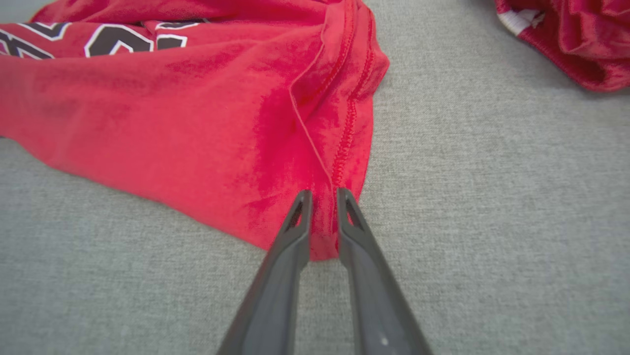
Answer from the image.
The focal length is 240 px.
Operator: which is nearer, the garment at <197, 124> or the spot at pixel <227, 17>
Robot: garment at <197, 124>
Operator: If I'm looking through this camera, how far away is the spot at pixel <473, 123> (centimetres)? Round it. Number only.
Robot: 13
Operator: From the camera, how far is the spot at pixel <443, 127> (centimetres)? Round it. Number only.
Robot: 13
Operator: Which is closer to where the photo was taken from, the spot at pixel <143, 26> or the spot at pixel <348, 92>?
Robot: spot at pixel <348, 92>
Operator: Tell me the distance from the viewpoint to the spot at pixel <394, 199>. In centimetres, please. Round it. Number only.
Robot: 12
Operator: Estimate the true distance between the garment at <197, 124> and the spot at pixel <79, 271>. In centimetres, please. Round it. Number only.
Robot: 9
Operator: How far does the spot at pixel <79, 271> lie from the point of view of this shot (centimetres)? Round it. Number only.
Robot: 12
